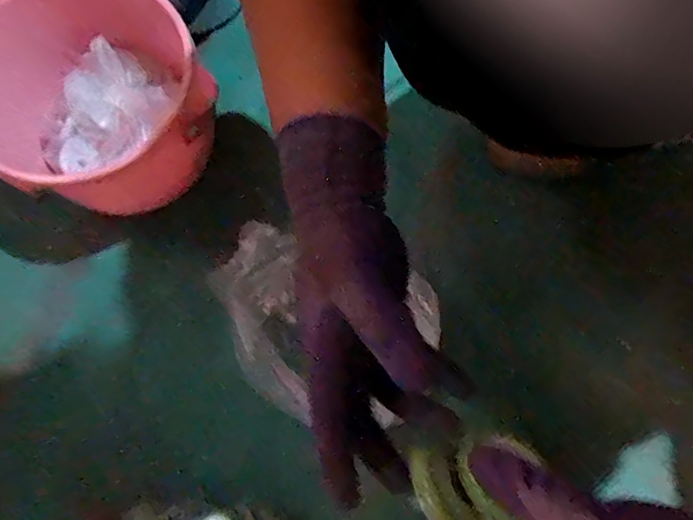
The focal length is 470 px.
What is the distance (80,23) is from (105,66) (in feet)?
0.679

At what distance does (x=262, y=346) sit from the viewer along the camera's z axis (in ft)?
1.597

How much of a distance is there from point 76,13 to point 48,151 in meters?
0.207

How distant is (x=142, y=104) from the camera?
20.89 inches

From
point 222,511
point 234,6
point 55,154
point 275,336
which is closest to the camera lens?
point 222,511

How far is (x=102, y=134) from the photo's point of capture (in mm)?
533

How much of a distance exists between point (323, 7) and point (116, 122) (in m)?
0.271

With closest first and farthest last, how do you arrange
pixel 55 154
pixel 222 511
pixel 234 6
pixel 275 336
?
pixel 222 511, pixel 275 336, pixel 55 154, pixel 234 6

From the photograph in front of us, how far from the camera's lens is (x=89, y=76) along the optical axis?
1.690ft

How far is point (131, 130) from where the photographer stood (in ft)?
1.677

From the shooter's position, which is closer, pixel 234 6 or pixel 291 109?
pixel 291 109

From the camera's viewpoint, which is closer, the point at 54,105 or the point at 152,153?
the point at 152,153

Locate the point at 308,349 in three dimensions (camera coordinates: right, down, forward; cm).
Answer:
(-4.1, 9.6, 50.2)

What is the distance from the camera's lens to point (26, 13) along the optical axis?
526 mm

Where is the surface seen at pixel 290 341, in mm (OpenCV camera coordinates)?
(-60, 87, 495)

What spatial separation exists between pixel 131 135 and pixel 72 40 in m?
0.275

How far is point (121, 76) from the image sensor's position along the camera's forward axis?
509 millimetres

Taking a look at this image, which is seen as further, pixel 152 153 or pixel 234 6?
pixel 234 6

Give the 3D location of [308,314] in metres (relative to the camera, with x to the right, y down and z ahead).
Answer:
(-0.041, 0.058, 0.495)

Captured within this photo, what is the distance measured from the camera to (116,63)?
0.506m

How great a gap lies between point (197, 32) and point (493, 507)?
0.614 metres

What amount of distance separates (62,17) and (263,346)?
0.493m

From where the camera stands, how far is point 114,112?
0.511 meters
